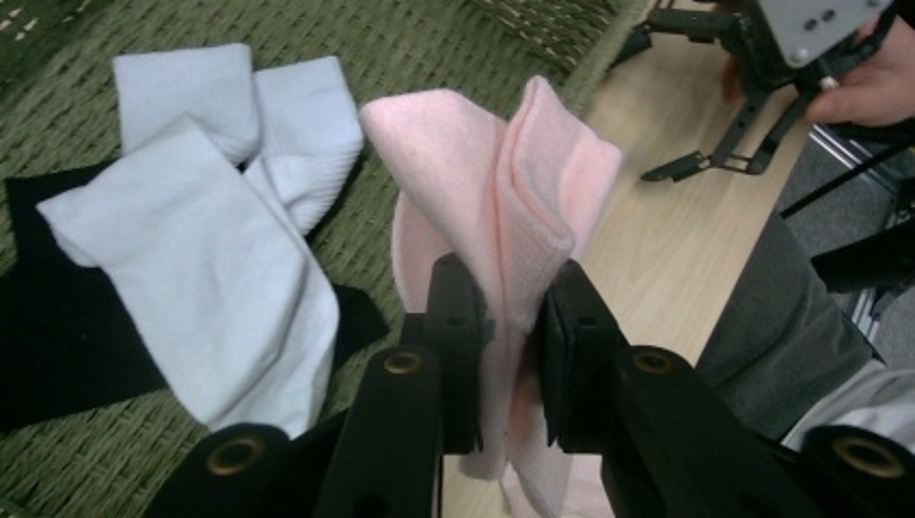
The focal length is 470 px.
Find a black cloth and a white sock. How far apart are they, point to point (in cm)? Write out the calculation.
Black cloth: at (78, 365), depth ≈ 22.4 cm
White sock: at (208, 264), depth ≈ 22.6 cm
Difference in the image plane ≈ 7.9 cm
Depth difference = 22.6 - 22.4 = 0.2 cm
Distance = √(difference in the image plane² + depth difference²) = √(7.9² + 0.2²) = 7.9 cm
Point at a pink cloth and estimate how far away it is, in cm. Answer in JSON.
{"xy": [503, 184], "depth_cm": 9.5}
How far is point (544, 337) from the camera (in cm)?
9.0
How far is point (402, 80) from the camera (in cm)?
29.1
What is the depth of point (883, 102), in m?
0.268
